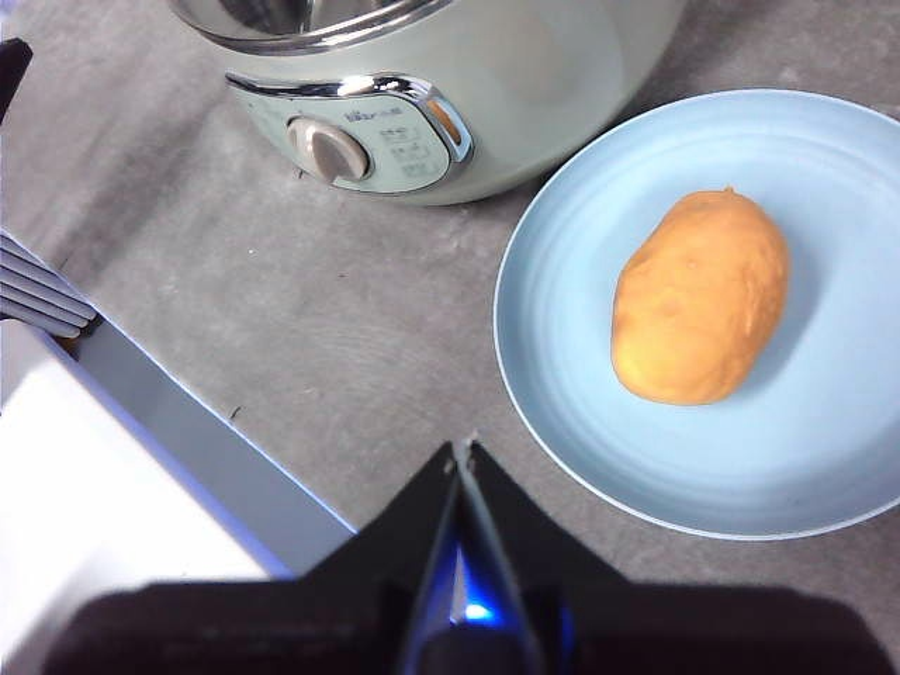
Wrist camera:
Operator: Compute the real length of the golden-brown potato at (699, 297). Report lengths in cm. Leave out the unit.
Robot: 8.8
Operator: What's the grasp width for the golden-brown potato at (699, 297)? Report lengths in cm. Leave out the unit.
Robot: 6.0
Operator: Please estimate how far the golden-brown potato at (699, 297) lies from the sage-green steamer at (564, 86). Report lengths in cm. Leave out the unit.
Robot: 11.4
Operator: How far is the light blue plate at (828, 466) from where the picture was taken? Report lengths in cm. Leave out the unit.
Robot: 24.8
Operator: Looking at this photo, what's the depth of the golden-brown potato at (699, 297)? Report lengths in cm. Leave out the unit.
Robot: 23.5
